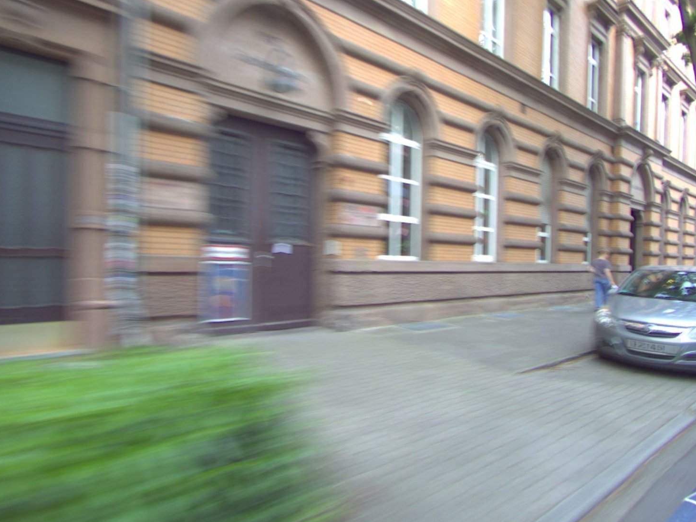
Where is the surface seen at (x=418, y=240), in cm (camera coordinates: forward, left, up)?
(1020, -149, 42)

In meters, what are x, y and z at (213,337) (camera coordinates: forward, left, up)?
(6.90, 1.99, -1.08)

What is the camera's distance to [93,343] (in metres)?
5.35

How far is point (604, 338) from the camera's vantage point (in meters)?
7.20

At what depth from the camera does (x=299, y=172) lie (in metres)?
8.26

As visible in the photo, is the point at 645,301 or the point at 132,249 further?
the point at 645,301

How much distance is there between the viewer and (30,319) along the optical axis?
5.16 m

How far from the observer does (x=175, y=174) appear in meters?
6.05

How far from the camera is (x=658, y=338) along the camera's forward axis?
652 centimetres

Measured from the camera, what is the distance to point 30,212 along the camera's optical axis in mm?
5195

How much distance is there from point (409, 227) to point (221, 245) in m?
4.72

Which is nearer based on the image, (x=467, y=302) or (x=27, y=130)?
(x=27, y=130)

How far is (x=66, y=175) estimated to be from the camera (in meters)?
5.38

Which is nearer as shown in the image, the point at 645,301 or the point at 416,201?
the point at 645,301

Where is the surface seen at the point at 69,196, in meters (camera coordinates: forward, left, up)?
(5.42, 3.30, 0.74)

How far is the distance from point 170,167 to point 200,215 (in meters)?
0.71

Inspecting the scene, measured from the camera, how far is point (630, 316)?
6898 millimetres

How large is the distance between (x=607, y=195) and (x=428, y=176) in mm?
9796

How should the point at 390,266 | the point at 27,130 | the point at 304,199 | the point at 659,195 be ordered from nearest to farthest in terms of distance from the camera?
the point at 27,130 → the point at 304,199 → the point at 390,266 → the point at 659,195

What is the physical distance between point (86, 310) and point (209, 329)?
6.46 ft

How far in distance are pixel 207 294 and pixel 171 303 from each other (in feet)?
2.95

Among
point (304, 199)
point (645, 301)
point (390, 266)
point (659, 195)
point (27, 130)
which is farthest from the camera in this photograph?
point (659, 195)

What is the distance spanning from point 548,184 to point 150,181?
11.1 meters
